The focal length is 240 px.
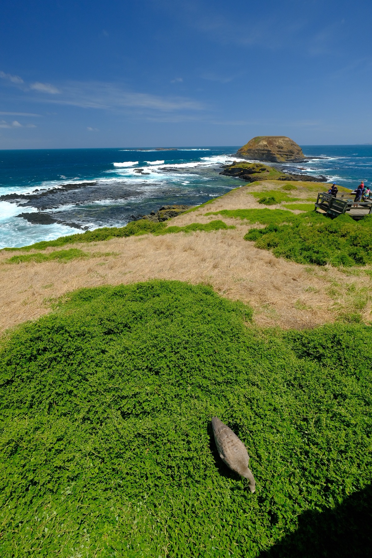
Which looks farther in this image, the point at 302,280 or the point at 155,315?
the point at 302,280

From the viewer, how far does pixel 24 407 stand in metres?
5.59

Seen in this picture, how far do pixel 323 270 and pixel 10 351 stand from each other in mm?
13222

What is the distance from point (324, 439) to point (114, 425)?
4.40 meters

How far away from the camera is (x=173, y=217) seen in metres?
32.0

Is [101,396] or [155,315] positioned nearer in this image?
[101,396]

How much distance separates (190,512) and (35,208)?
4991 cm

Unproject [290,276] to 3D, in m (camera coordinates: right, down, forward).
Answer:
(5.08, -0.10, 11.42)

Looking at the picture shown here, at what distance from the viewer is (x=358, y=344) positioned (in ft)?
22.7

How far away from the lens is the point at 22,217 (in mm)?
37250

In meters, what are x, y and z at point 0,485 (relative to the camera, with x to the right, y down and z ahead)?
(-3.37, 3.75, 4.28)

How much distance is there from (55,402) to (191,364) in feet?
11.4

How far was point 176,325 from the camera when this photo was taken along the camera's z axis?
7773 mm

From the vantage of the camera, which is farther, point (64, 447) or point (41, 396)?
point (41, 396)

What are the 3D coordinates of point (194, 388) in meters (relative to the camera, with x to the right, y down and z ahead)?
(0.20, 2.78, 5.97)

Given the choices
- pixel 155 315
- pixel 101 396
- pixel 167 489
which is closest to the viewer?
pixel 167 489

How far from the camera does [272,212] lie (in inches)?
989

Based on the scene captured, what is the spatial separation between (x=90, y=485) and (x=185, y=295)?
6384mm

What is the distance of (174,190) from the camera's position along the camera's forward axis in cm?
5653

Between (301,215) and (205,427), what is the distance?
70.0ft

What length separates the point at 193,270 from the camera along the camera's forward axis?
12.2 m

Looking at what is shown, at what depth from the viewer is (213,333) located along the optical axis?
748 cm

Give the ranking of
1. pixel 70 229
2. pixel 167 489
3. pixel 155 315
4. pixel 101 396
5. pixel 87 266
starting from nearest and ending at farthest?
pixel 167 489
pixel 101 396
pixel 155 315
pixel 87 266
pixel 70 229
